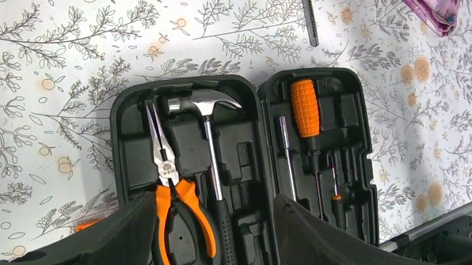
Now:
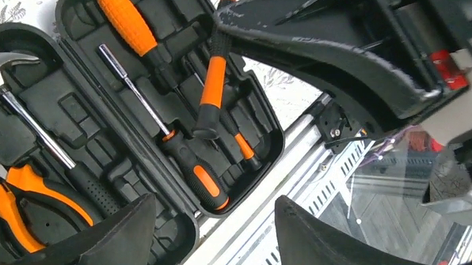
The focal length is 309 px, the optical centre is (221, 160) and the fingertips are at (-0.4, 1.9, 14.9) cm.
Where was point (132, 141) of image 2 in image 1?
[272, 200]
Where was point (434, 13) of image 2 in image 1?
out of view
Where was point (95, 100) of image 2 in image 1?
[264, 156]
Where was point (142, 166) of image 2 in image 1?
[269, 225]
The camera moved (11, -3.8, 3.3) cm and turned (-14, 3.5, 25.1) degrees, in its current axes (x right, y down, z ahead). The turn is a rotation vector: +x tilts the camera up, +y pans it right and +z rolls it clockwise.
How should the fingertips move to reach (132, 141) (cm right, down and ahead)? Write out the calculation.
Same point in image 1: (272, 200)
Lens distortion: small
With the camera's turn undone = (272, 200) rotated by (14, -3.5, -25.1) degrees = (249, 105)
Disparity in x = 249 - 132 = 117 px
Pixels from centre = 249 - 221 = 28 px
Depth = (focal length · move right - pixels from centre · move ahead) / disparity = (309 · 11 - 28 · 3.3) / 117 = (3399 - 92.4) / 117 = 3306.6 / 117 = 28.3 cm
Right of the camera = (x - centre x) · depth / focal length = (132 - 221) · 28.3 / 309 = -8.2 cm
Down from the camera = (y - centre y) · depth / focal length = (141 - 160) · 28.3 / 309 = -1.7 cm
From the fingertips = (right, down, depth) - fingertips = (-8.2, -1.7, 28.3) - (-0.4, 1.9, 14.9) = (-7.8, -3.6, 13.4) cm
Between the fingers? no
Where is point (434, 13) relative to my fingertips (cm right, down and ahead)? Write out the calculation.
Same point in image 1: out of view, so can't triangulate
Estimated depth ≈ 14.3 cm
Right of the camera ≈ 10.0 cm
Down from the camera ≈ -6.9 cm
From the fingertips = (right, down, depth) - fingertips = (10.0, -6.9, 14.3) - (-0.4, 1.9, 14.9) = (10.4, -8.8, -0.6) cm
Between the fingers? no
